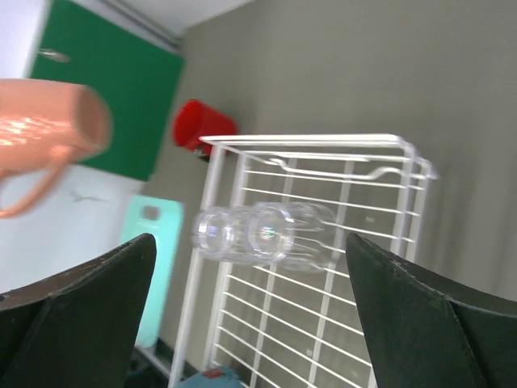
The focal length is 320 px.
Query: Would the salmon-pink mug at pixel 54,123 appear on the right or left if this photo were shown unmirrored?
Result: left
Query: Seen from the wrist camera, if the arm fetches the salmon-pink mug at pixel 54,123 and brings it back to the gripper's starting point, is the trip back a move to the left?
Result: no
